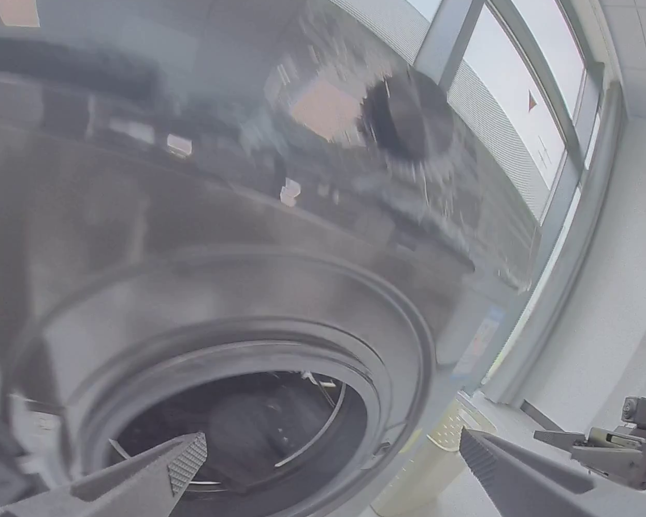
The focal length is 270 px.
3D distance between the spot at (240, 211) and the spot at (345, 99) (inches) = 3.1
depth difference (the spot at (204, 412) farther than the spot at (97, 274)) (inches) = 8.8
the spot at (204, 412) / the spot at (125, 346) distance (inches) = 10.8
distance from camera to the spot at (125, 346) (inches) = 5.2
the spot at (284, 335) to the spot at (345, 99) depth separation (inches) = 1.9
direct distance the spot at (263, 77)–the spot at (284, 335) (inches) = 6.0
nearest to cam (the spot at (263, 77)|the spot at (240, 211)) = spot at (263, 77)
